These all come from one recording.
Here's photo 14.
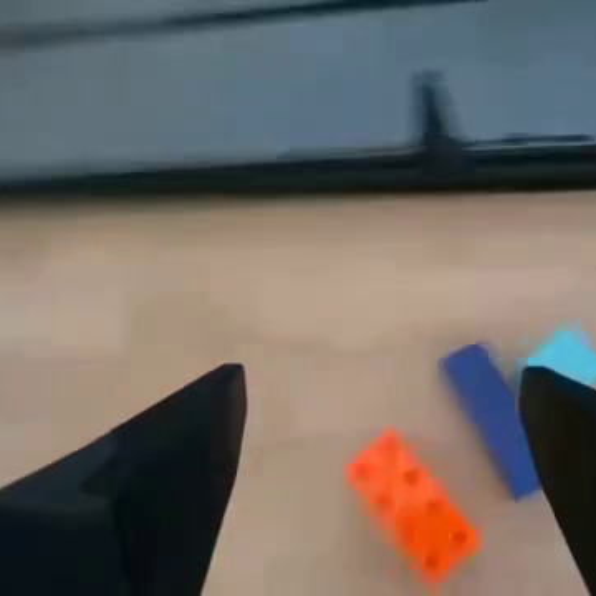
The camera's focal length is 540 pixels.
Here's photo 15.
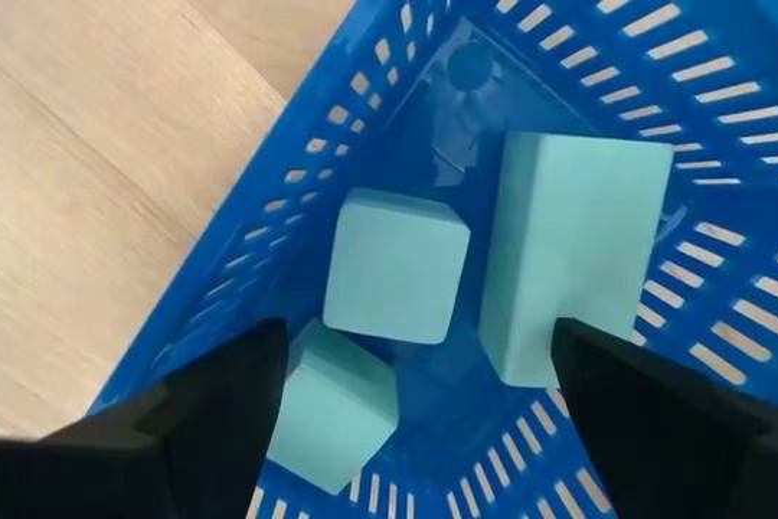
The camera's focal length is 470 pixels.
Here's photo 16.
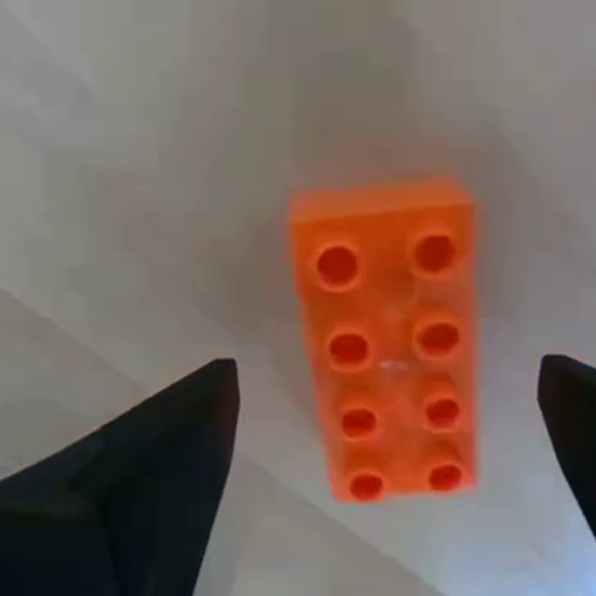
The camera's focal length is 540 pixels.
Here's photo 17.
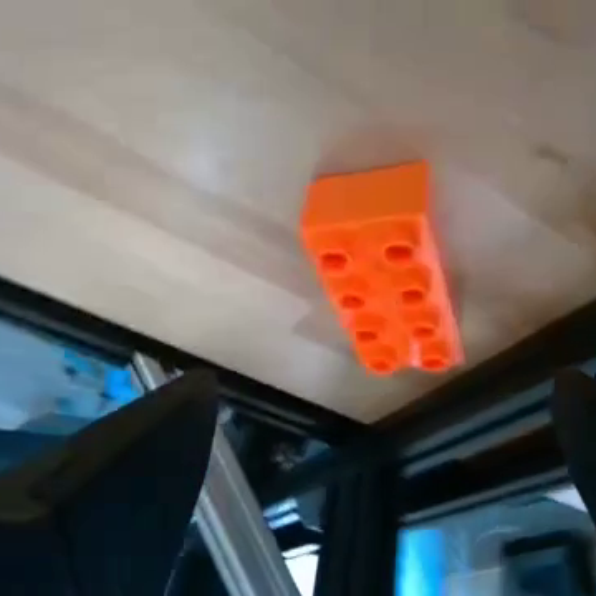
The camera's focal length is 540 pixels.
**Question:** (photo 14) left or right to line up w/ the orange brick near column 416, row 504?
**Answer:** Right.

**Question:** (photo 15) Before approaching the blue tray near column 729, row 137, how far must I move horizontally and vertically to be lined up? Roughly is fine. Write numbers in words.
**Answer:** Three inches right; two inches up.

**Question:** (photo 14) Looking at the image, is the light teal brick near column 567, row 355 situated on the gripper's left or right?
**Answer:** Right.

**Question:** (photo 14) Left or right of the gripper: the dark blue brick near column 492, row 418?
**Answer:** Right.

